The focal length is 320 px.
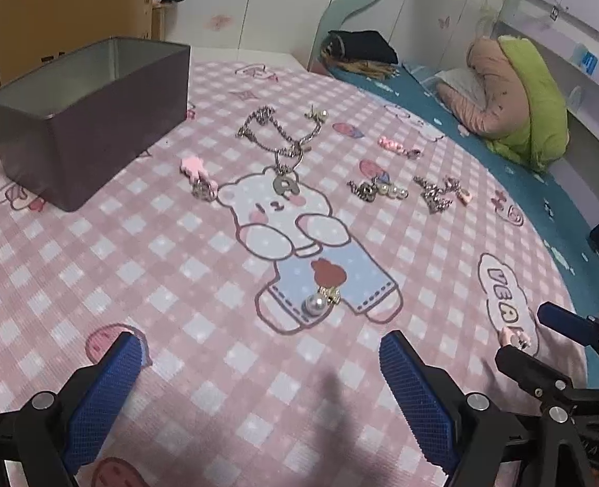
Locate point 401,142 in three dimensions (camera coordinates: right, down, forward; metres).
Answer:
(0.111, -0.108, 0.324)

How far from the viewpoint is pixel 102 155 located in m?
0.170

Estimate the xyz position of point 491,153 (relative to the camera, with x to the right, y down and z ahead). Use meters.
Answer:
(0.860, -0.391, 1.206)

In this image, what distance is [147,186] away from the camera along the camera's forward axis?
0.193 meters

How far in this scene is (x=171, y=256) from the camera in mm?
164

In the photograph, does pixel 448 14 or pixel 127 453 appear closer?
pixel 127 453

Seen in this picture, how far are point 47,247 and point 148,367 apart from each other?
0.096m

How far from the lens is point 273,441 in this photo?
0.387 ft

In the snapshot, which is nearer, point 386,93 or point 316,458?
point 316,458

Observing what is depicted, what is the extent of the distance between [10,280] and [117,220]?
0.076 m

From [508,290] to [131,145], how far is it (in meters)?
0.305

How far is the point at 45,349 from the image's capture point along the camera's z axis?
0.361ft

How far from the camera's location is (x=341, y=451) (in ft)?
0.397

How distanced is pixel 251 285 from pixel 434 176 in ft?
0.730

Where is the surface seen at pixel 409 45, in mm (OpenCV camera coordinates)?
(663, -1127, 1527)

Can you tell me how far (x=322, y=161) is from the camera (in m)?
0.257

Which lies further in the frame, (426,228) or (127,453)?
(426,228)

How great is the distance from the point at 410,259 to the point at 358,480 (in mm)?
143

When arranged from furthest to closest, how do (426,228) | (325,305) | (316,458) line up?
(426,228)
(325,305)
(316,458)

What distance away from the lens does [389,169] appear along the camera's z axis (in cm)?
27.7

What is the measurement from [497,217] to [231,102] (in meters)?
0.290

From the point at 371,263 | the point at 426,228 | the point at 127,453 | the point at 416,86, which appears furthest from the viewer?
the point at 416,86

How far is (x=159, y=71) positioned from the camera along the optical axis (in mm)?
187
